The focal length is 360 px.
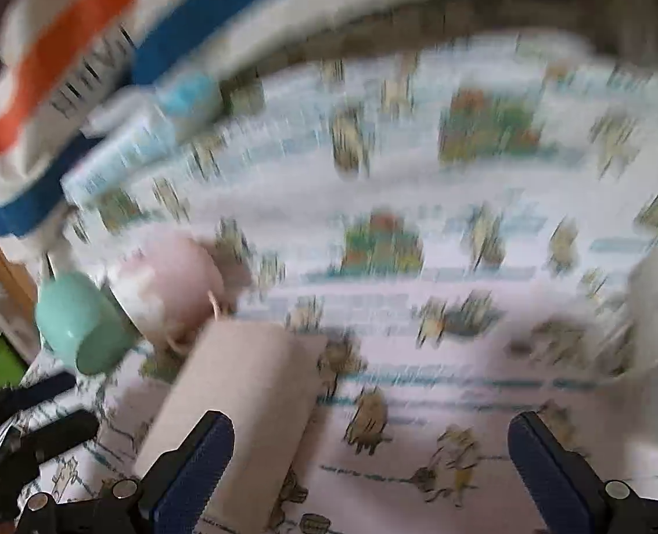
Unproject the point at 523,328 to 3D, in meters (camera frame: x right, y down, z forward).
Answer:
(0.128, 0.039, 0.208)

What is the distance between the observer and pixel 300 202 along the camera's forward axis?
30.4 centimetres

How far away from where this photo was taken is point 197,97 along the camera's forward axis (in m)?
0.33

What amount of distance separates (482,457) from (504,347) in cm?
7.8

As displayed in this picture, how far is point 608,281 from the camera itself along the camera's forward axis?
21.3 cm

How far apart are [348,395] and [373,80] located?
25.7 centimetres

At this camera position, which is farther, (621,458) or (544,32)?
(544,32)

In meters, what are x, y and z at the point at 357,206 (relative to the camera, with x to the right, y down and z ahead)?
(0.023, -0.051, 0.293)

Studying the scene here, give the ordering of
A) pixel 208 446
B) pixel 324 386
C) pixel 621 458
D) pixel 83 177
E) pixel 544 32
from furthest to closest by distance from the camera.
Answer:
1. pixel 83 177
2. pixel 544 32
3. pixel 324 386
4. pixel 621 458
5. pixel 208 446

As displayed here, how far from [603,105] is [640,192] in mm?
80

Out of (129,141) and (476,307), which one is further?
(129,141)

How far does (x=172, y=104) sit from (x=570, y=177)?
1.182 ft

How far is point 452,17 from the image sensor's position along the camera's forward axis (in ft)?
0.97

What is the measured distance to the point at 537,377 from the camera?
0.17 m

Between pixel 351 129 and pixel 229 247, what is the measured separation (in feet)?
0.61

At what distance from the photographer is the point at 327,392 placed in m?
0.22

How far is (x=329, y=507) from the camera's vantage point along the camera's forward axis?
0.511ft

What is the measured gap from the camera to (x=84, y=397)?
12.20 inches

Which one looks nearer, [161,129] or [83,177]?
[161,129]

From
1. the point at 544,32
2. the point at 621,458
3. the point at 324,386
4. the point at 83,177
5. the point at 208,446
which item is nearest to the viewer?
the point at 208,446

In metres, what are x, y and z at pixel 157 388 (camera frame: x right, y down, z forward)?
(-0.158, 0.103, 0.283)

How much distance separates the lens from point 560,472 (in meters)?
0.06

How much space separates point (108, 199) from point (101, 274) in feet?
0.31
